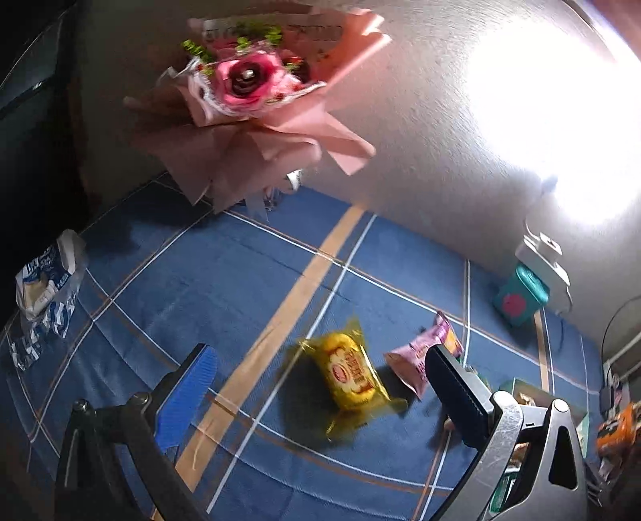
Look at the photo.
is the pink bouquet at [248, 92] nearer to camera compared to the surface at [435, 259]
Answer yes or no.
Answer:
yes
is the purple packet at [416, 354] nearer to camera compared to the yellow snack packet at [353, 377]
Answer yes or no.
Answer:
no
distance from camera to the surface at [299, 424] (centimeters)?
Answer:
Roughly 20.0 centimeters.
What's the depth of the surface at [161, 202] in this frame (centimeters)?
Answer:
36.2 centimeters or so.
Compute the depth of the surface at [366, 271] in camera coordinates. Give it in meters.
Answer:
Roughly 0.339 meters from the viewpoint.
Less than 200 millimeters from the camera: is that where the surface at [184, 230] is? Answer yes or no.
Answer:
no
